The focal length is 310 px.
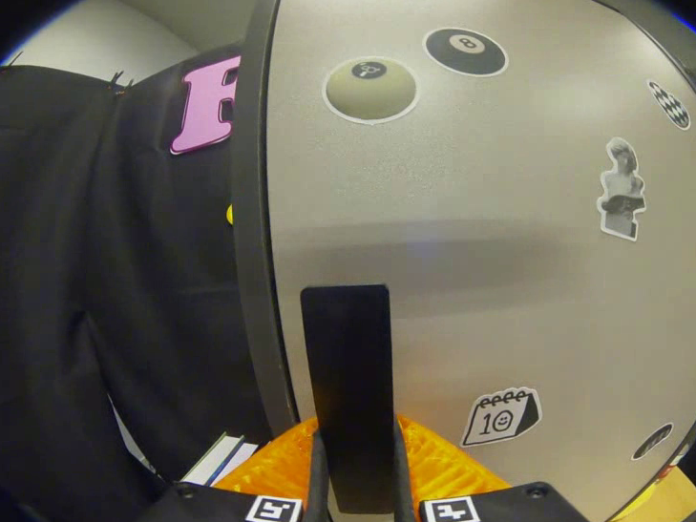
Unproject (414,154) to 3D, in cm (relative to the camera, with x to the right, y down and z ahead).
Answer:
(2.8, -5.4, 12.5)

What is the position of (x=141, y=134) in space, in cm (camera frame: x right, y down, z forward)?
(-54.2, -39.2, 59.3)

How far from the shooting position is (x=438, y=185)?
4.92 inches

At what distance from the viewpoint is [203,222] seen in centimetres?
56.6

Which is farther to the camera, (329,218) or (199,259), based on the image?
(199,259)

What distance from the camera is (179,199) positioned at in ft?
1.89

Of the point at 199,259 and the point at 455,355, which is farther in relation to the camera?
the point at 199,259

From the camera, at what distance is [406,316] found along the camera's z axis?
0.421ft

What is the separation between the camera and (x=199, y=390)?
0.54 meters

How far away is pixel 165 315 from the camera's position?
1.844 ft

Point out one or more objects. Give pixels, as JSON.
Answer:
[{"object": "flat black upright handle", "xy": [349, 386]}, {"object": "shoe cabinet door", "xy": [514, 252]}]

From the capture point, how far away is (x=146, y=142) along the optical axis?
589 mm

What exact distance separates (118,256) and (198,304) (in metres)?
0.27

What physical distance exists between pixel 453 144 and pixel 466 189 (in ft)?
0.08

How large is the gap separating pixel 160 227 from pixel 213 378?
38.1 cm

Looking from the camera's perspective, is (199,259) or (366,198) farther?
(199,259)

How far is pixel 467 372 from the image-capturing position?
5.02 inches

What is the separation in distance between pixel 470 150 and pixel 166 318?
2.137 feet
